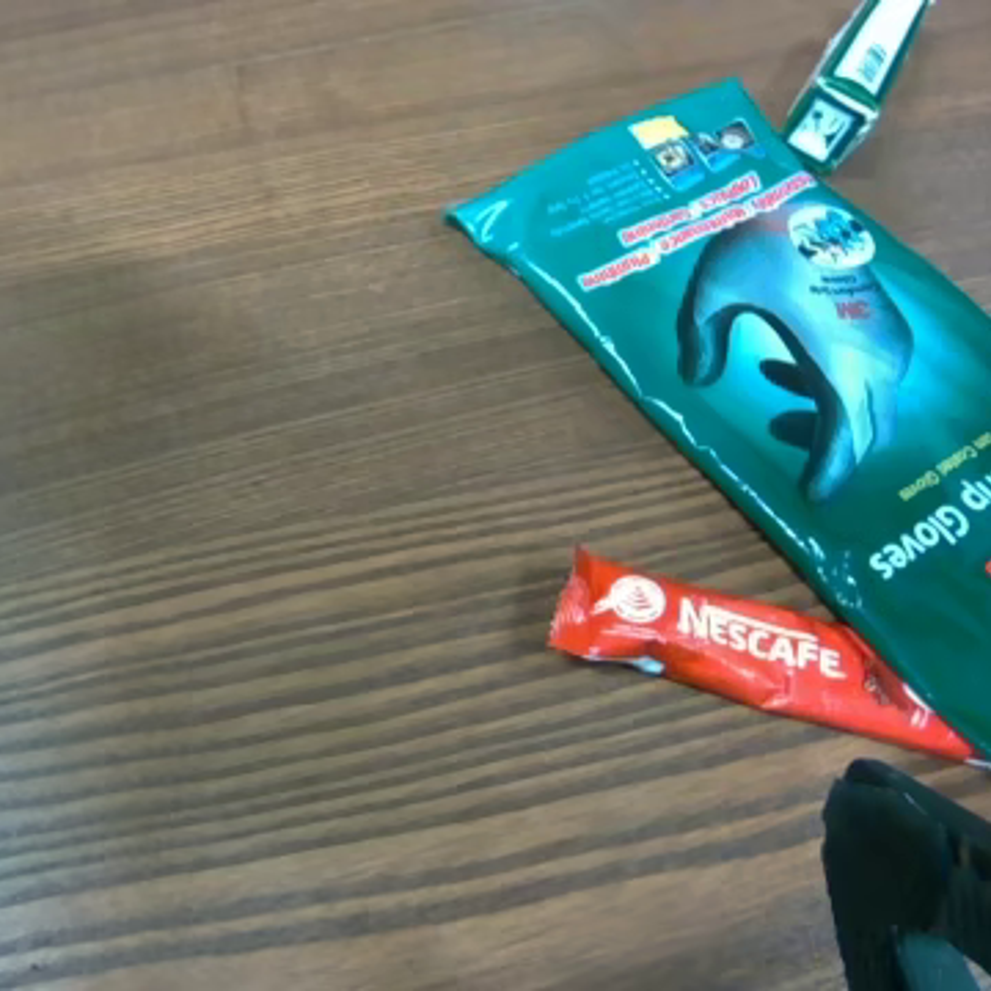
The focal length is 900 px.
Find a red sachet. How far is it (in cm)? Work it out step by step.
Position in the image: (788, 662)
Opposite edges: (560, 597), (922, 703)
Apparent size = √((922 - 560)² + (703 - 597)²) = 377 px
Actual size ≈ 10.2 cm
Depth = focal length · actual size / apparent size = 900 · 10.2 / 377 = 24.4 cm
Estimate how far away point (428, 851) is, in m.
0.23
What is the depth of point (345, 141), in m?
0.35
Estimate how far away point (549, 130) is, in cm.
36.1
